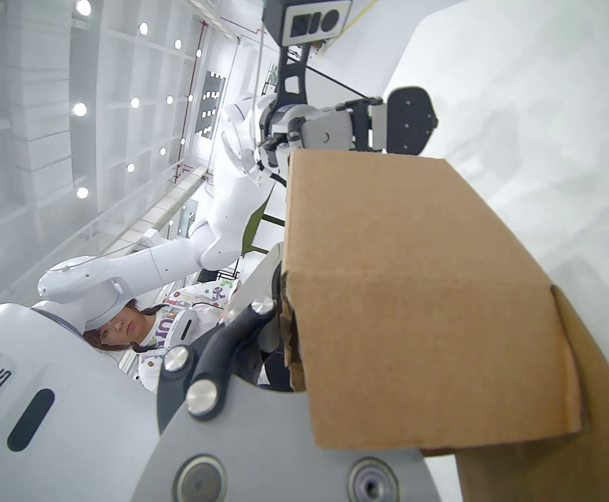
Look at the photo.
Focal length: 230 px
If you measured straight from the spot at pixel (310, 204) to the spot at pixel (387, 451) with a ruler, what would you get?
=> 7.3 centimeters
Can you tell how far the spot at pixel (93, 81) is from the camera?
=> 374.1 centimeters
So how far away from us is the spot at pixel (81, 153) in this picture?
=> 413.9 centimeters
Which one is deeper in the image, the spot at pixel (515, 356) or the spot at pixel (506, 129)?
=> the spot at pixel (506, 129)
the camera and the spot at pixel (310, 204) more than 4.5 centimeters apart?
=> yes
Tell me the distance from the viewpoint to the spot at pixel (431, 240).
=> 7.0 centimeters
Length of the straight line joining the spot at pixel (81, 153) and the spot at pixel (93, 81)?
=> 133.9 centimeters
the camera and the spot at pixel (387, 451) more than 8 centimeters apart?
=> no
